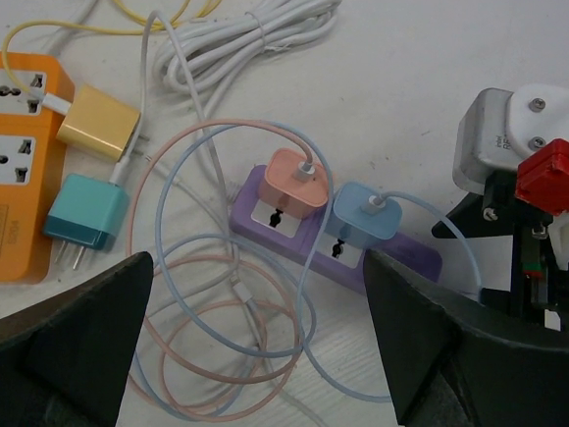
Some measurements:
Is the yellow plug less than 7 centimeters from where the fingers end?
No
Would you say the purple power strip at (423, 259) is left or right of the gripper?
Right
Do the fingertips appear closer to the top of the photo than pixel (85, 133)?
No
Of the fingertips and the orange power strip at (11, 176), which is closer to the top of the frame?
The orange power strip at (11, 176)
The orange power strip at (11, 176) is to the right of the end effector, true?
No
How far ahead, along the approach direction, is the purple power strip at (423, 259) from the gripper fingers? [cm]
6.9 centimeters
